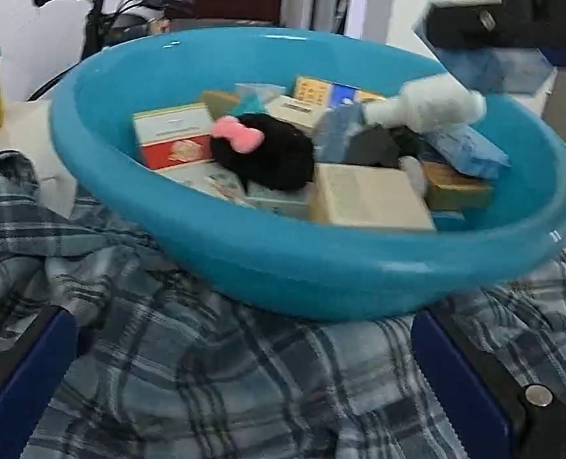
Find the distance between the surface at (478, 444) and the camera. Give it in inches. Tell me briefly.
I'd say 2.9in.
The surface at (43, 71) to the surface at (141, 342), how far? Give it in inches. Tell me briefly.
About 54.0in, straight-line.
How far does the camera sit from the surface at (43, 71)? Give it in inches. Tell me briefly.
It's 44.9in away.
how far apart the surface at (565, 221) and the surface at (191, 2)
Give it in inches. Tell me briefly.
My estimate is 35.8in.
